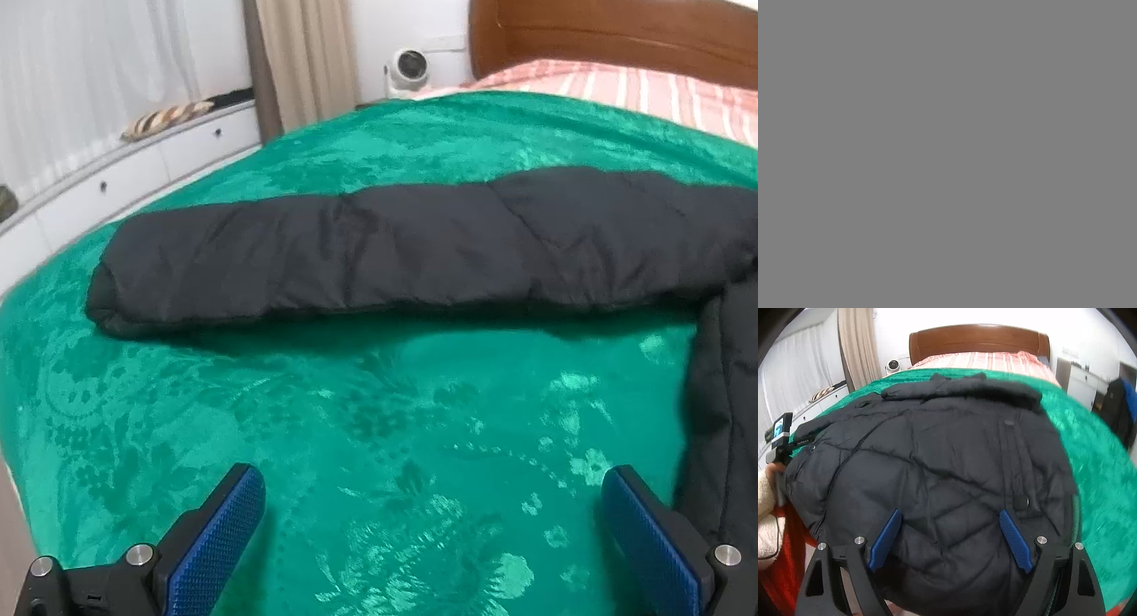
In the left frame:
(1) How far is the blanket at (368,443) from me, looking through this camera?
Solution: 14.3 cm
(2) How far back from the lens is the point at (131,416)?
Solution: 16.7 cm
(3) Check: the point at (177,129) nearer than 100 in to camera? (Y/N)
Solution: Y
